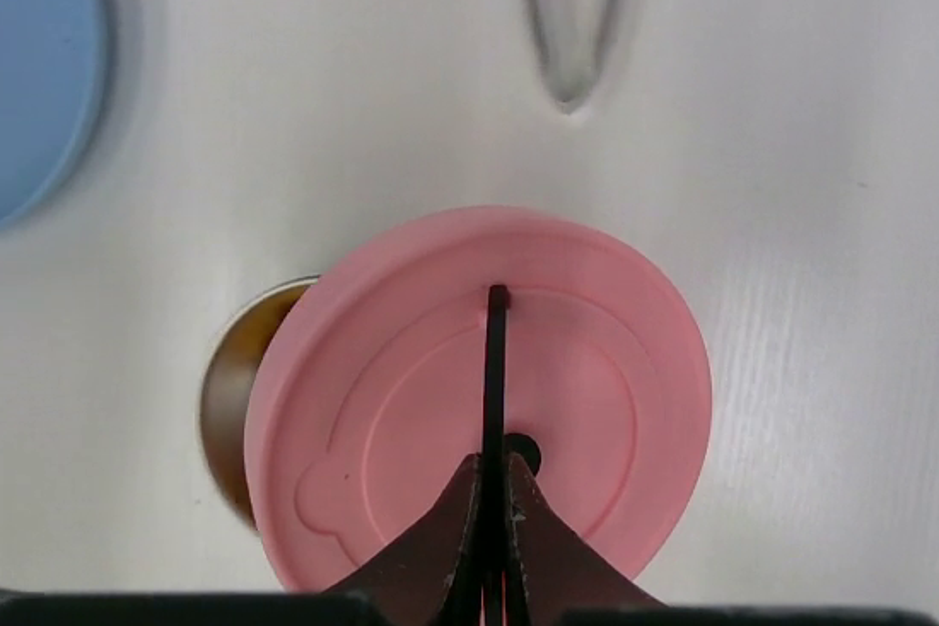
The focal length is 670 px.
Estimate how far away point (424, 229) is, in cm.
15.0
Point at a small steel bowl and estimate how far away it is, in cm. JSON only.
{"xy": [233, 365], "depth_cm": 26.9}
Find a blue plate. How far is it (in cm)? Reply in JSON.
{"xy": [33, 9], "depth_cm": 32.1}
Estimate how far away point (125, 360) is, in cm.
34.5
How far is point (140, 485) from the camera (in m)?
0.355
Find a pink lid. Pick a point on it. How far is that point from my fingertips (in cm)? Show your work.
Where the fingertips would meet: pixel (491, 463), depth: about 14.9 cm
Pink lid: pixel (366, 396), depth: about 15.8 cm
Forward = object depth - fingertip depth = 15.8 - 14.9 = 0.9 cm
Right of the fingertips: about -3.0 cm
Down from the fingertips: about -1.4 cm
Total distance = sqrt(forward^2 + right^2 + down^2) = sqrt(0.9^2 + (-3.0)^2 + (-1.4)^2) = 3.4 cm
